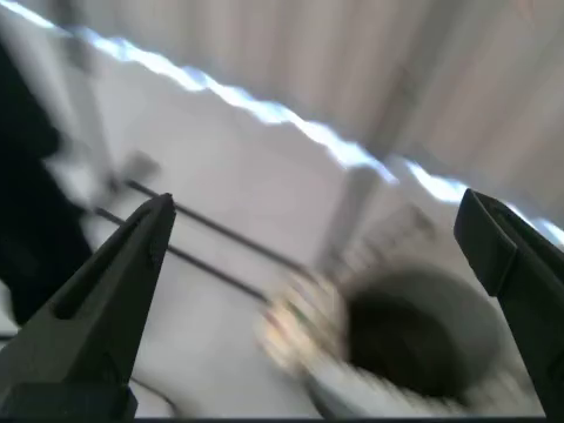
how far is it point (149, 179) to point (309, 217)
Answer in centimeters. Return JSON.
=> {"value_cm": 56.6}
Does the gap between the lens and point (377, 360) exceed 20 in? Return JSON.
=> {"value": true}
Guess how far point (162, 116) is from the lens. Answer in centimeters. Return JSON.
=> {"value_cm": 151.0}
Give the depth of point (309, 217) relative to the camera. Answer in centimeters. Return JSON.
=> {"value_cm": 131.8}
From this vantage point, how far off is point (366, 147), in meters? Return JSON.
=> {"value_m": 1.530}
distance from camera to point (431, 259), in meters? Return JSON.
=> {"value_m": 0.817}
